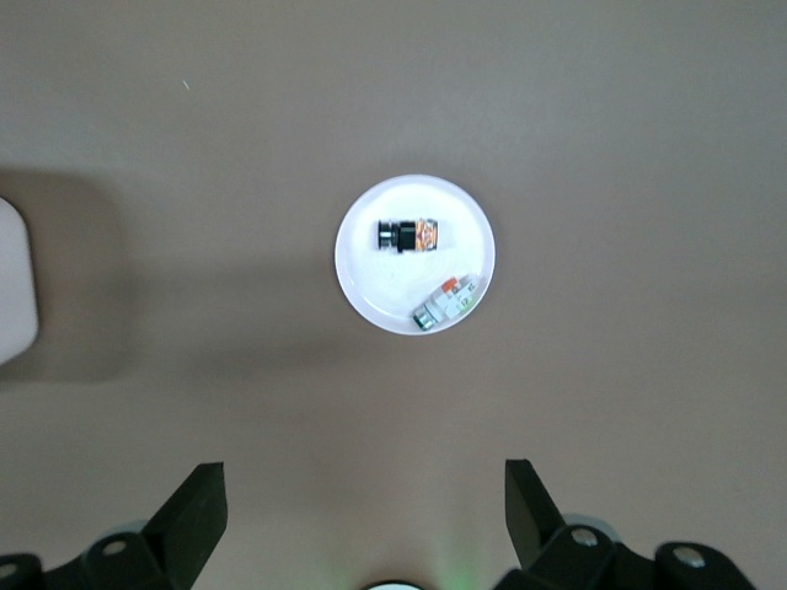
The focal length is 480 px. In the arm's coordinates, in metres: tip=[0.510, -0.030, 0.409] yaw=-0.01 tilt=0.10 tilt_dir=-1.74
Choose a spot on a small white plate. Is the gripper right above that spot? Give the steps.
Small white plate: pixel (386, 283)
Where the gripper would land: (389, 272)
Error right in the image ≈ -0.003 m
Error up in the image ≈ -0.012 m
Image right, in the arm's axes = (cos(yaw), sin(yaw)) = (cos(-0.01), sin(-0.01)) = (1.000, -0.010)
Image up, in the arm's axes = (-sin(yaw), cos(yaw)) = (0.010, 1.000)
Move = error right × image right + error up × image up = -0.003 × (1.000, -0.010) + (-0.012) × (0.010, 1.000) = (-0.003, -0.012) m
Target = tip + move = (0.510, -0.030) + (-0.003, -0.012) = (0.507, -0.042) m
Distance to move = √((-0.003)² + (-0.012)²) = 0.012 m
Lined up (within 0.02 m)? 0.012 < 0.02, so yes
